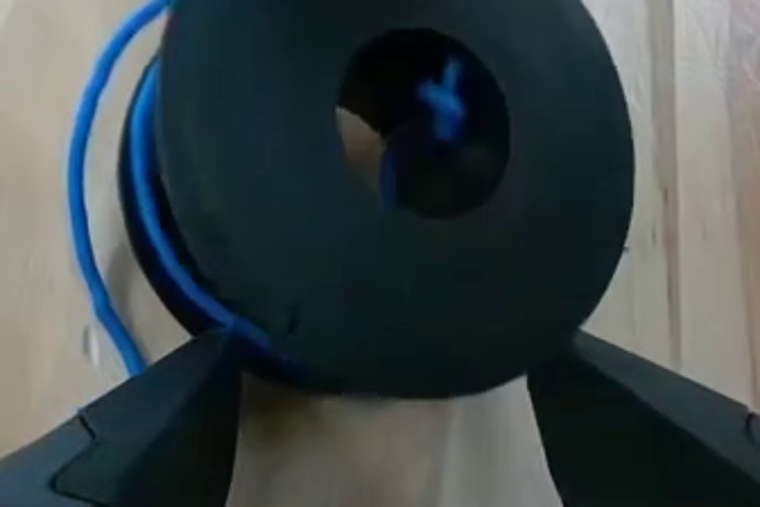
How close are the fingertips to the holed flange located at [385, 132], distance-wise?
3 centimeters
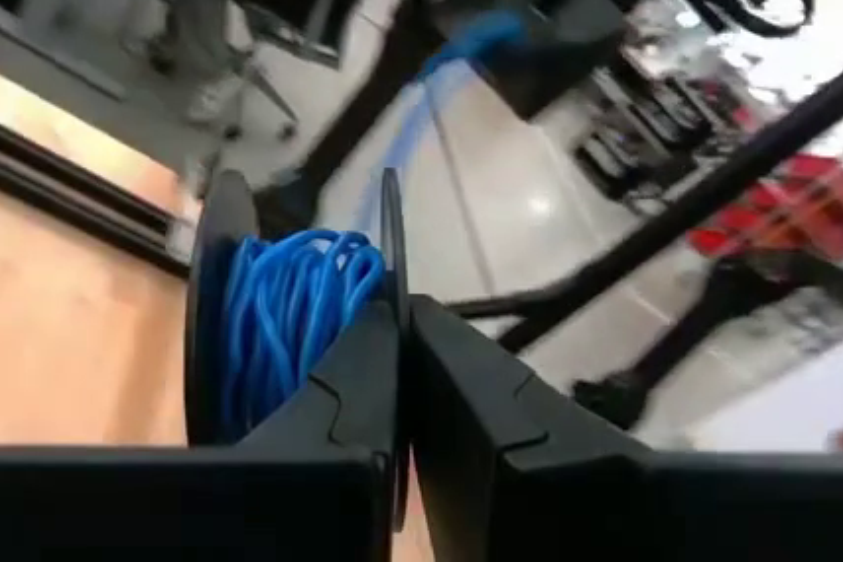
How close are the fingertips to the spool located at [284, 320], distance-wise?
2 centimeters
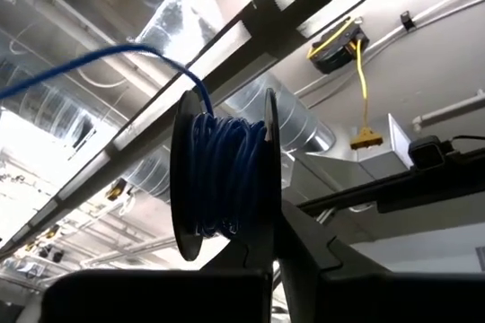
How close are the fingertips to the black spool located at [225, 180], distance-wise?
2 centimeters
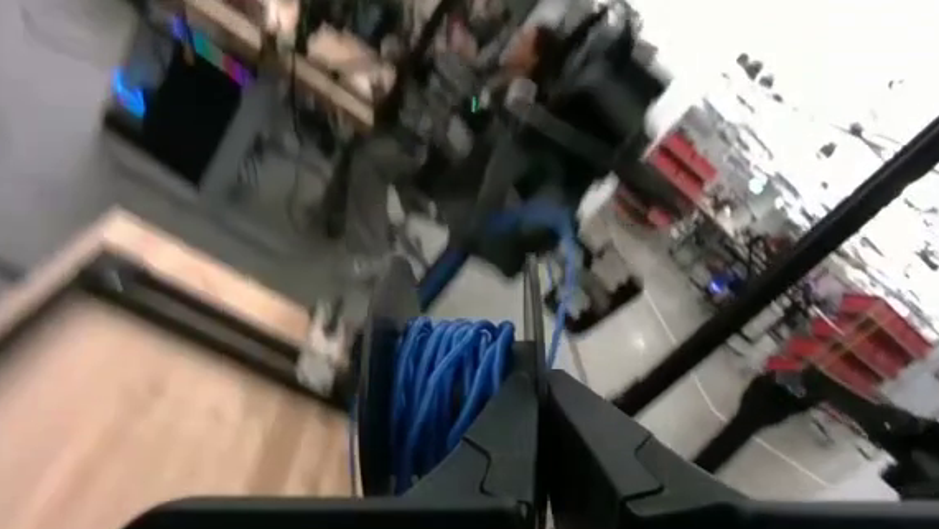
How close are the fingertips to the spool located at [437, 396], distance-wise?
2 centimeters
